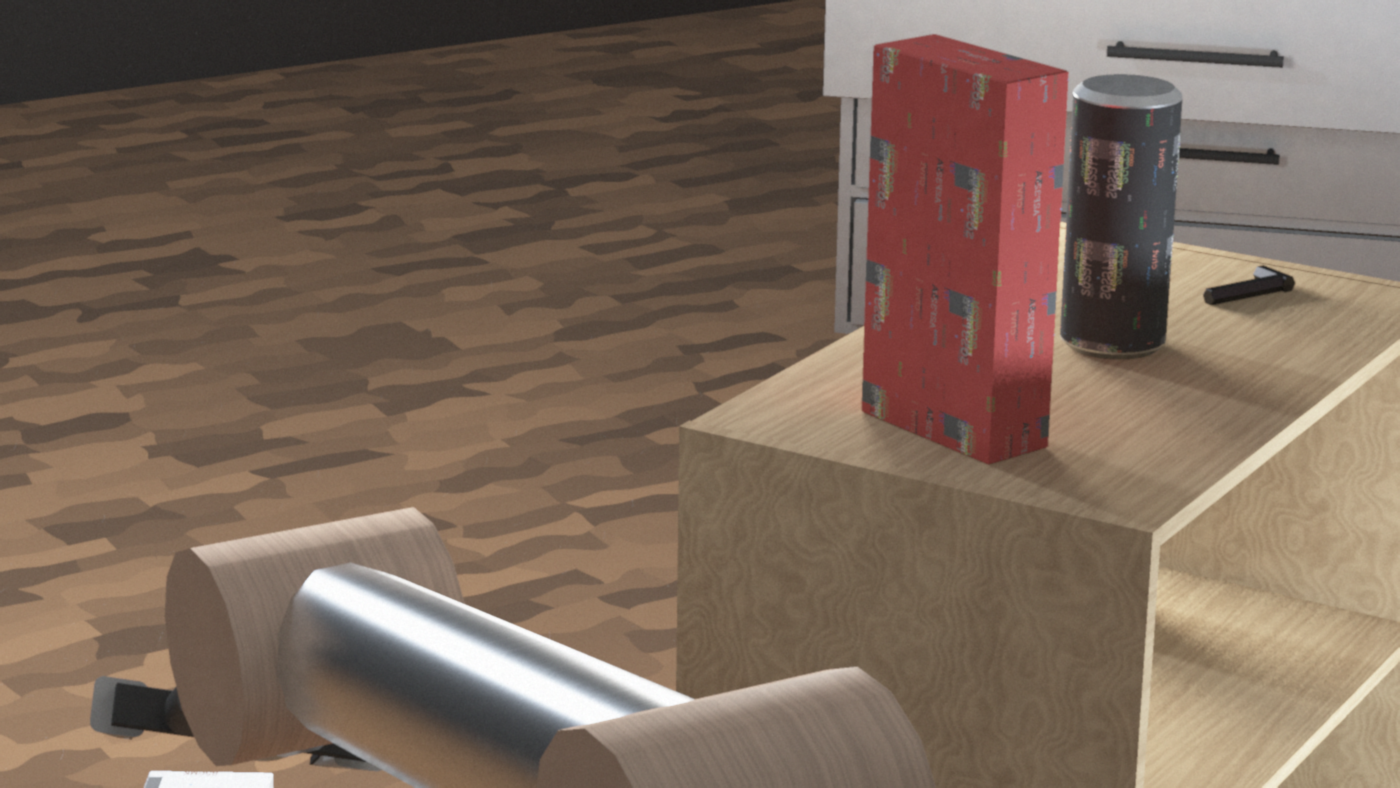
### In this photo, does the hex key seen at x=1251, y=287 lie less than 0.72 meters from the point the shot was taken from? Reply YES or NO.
NO

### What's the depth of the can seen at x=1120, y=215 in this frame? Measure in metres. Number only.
1.5

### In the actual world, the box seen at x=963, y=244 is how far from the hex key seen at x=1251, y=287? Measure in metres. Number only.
0.3

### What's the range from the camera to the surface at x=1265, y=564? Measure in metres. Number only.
1.8

